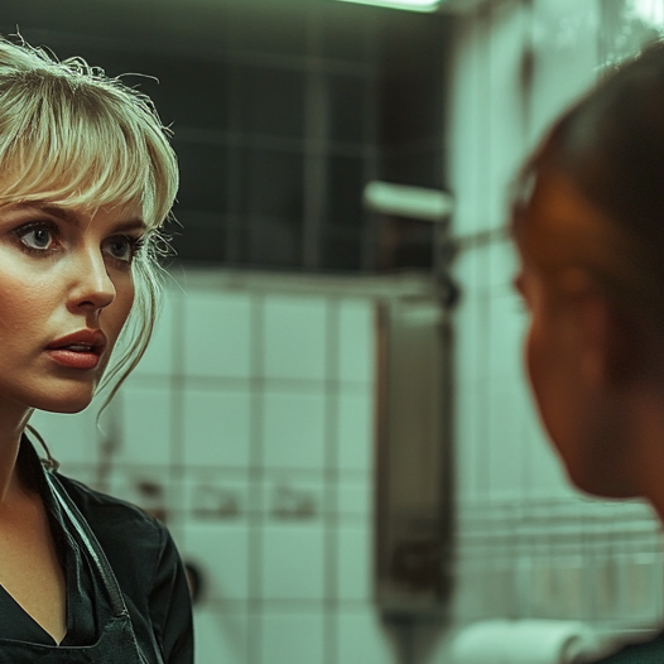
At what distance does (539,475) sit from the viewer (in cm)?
304

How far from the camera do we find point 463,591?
3.22 metres

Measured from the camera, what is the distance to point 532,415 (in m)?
3.07

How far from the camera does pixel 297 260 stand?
3356 mm

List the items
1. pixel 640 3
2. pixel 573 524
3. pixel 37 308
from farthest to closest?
pixel 573 524 → pixel 640 3 → pixel 37 308

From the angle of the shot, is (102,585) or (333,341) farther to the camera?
(333,341)

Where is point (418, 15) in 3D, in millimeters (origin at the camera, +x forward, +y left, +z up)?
(3486, -181, 661)

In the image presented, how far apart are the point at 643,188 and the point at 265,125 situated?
111 inches

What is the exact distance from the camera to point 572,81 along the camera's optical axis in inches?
118

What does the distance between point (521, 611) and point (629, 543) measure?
0.36 m

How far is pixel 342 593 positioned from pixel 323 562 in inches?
3.0

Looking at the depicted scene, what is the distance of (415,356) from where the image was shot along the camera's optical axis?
3.33 m

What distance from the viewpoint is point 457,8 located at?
3.40 m

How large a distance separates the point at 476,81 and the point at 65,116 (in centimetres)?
216

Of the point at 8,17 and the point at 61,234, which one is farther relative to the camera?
the point at 8,17

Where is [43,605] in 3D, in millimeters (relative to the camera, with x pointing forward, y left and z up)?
(1236, 221, -209)

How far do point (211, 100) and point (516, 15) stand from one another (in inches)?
24.9

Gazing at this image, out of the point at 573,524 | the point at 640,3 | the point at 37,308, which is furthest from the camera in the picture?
the point at 573,524

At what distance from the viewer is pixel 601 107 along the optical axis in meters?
0.63

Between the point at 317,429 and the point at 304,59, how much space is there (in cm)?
77

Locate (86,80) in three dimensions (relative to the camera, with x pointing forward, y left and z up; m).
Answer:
(1.30, 0.19, 0.20)

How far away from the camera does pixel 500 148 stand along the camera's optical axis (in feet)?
10.7

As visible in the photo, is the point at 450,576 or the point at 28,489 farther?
the point at 450,576
